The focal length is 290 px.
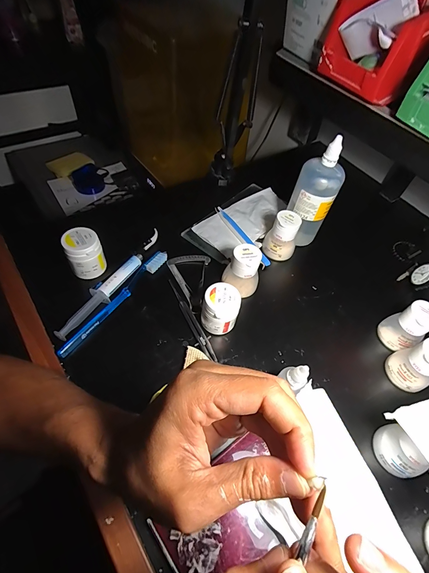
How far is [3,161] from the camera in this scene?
0.942 meters

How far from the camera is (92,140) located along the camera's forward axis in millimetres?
961

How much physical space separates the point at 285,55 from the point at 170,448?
22.32 inches

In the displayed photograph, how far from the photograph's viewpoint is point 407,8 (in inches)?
13.30

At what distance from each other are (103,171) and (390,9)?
2.275 ft

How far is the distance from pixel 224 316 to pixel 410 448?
224 mm

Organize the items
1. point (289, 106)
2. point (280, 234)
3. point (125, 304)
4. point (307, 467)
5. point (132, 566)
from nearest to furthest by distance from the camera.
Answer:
point (307, 467) → point (132, 566) → point (125, 304) → point (280, 234) → point (289, 106)

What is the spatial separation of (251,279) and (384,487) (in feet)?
0.901

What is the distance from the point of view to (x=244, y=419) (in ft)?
0.571

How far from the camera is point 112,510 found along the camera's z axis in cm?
24.0

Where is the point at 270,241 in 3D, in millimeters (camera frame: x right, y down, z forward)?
(85, -66, 439)

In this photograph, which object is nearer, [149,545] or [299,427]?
[299,427]

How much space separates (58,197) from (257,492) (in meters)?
0.846

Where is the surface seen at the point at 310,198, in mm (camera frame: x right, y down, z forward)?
(134, -120, 409)

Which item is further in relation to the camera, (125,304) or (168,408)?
(125,304)

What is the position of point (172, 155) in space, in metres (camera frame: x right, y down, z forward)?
(-0.103, -0.316, 0.739)

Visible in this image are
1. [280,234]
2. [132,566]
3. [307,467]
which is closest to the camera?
[307,467]

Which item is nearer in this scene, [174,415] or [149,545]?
[174,415]

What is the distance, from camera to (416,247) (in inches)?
19.24

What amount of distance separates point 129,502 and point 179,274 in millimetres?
269

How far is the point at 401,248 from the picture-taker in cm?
49.4

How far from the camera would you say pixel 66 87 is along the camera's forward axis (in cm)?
88.4

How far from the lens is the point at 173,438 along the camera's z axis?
145 mm
